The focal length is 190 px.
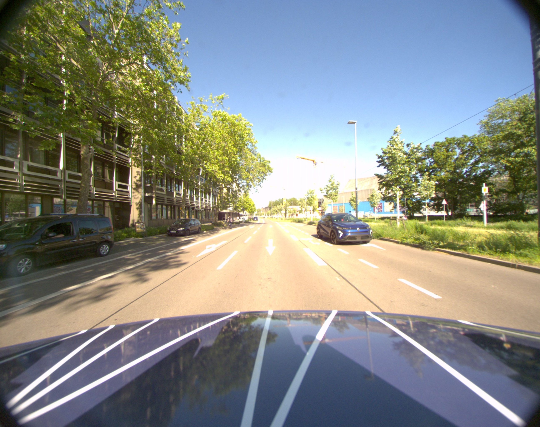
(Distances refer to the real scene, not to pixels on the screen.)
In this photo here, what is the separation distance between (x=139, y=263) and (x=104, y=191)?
53.2 ft

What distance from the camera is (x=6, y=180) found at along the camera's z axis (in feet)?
40.4

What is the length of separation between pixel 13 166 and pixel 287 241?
18956 mm

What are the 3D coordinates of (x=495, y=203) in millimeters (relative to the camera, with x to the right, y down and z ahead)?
(38919, -2038, 32857)

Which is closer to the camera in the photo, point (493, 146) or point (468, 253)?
point (468, 253)

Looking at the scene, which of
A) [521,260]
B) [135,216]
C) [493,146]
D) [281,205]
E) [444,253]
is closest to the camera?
[521,260]

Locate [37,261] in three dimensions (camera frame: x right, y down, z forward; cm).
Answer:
(-730, 143, 591)

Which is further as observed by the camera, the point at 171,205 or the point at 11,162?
the point at 171,205

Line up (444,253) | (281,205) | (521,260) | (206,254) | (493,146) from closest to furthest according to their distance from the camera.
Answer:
(521,260), (444,253), (206,254), (493,146), (281,205)

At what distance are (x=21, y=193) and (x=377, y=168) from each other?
2395cm

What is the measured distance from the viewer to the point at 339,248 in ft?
29.9

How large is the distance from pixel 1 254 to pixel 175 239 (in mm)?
10241

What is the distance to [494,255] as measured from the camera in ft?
18.5

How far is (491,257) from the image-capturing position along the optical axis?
5646 mm

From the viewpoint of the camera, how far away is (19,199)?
1357 centimetres

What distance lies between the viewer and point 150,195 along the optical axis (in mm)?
22496

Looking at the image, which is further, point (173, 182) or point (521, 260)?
point (173, 182)

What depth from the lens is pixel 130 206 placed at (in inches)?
871

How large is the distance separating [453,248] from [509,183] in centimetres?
4823

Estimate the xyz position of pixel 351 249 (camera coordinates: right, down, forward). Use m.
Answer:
(3.70, 1.54, 8.74)

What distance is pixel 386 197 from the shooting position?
154 feet

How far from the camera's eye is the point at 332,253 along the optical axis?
25.9 ft

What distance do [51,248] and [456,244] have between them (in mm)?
15056
